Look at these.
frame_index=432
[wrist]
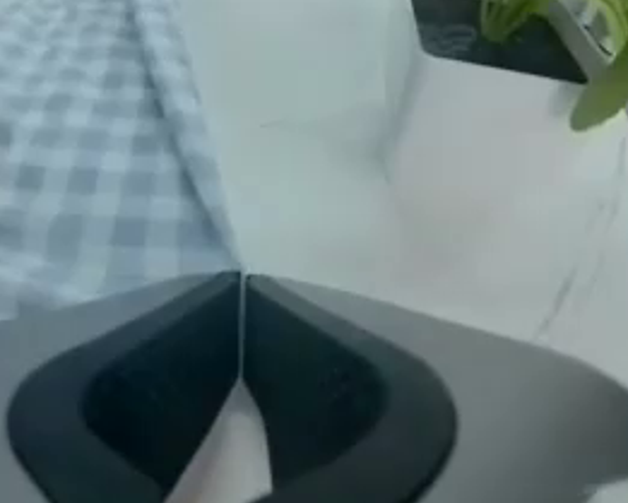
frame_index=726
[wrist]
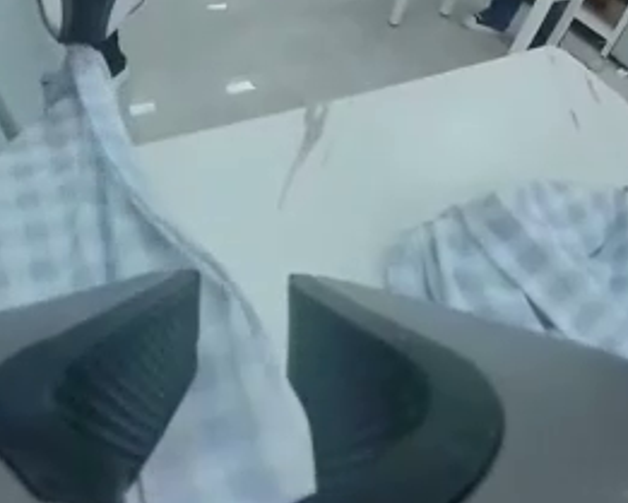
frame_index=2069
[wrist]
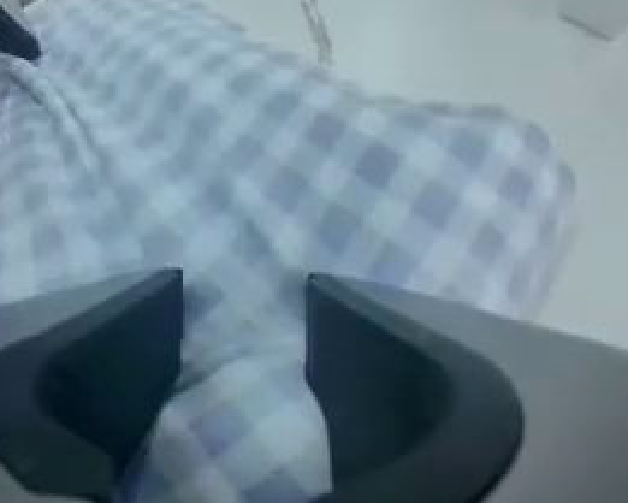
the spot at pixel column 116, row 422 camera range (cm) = 9
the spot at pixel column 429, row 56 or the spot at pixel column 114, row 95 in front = spot at pixel column 114, row 95
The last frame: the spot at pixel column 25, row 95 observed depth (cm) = 17
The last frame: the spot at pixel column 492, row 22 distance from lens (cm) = 21
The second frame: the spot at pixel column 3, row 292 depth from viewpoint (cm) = 14
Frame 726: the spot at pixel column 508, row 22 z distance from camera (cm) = 189
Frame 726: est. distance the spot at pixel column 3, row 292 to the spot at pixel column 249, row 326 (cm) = 12
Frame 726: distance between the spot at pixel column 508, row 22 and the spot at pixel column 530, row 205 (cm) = 240
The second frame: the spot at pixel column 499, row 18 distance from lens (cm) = 185
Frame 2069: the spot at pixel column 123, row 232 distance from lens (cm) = 14
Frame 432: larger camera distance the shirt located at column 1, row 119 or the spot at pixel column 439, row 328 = shirt located at column 1, row 119
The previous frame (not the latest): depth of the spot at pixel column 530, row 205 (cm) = 23
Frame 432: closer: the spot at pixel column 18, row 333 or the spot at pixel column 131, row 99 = spot at pixel column 18, row 333
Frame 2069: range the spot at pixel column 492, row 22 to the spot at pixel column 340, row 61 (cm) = 12
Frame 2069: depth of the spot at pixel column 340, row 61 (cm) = 19
